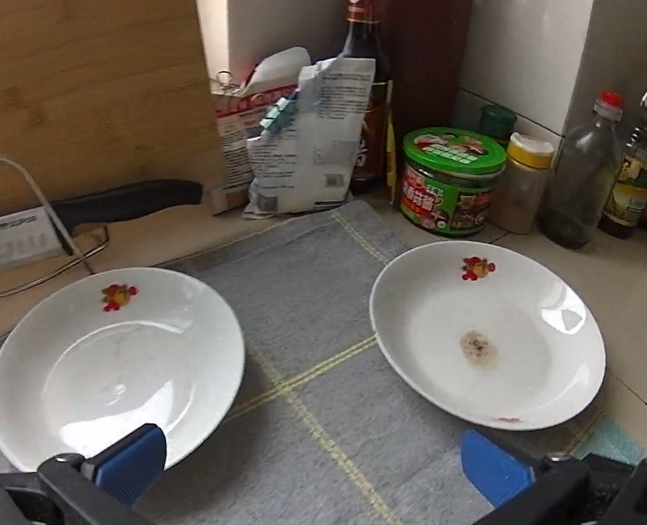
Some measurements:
[request] Work out which of the spot at pixel (404,123) and the spot at pixel (202,302) is closer to the camera.
[reply] spot at pixel (202,302)
[request] Of the cloth at (320,375) and the spot at pixel (295,437), which lies nearer to the camera?
[reply] spot at pixel (295,437)
[request] Please tell me the depth of the spot at pixel (394,78) as seen from the camera. (Unit: centimeters) Digits only.
[reply] 45.2
[request] Is it the spot at pixel (628,448) or the spot at pixel (615,292) that's closer to the camera?
[reply] spot at pixel (628,448)
